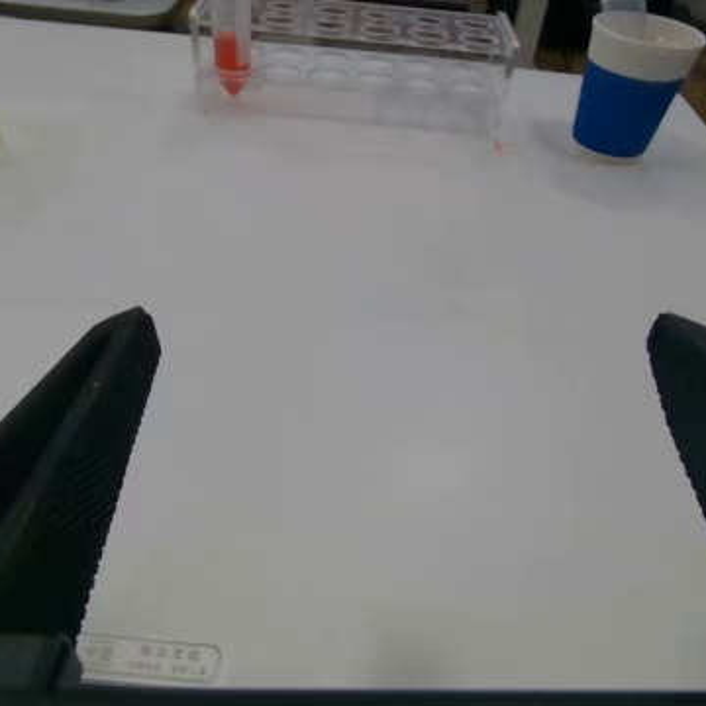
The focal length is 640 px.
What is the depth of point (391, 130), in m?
0.506
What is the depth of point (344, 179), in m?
0.449
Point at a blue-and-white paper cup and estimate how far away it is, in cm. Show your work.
Location: (646, 48)
Edge pixels: (585, 76), (675, 93)
Size in pixels = sqrt((675 - 585)^2 + (93 - 76)^2) = 92 px
True size ≈ 6.5 cm
Distance from the camera = focal length * true size / size in pixels = 640 * 6.5 / 92 = 45.2 cm
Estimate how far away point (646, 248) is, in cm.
41.7
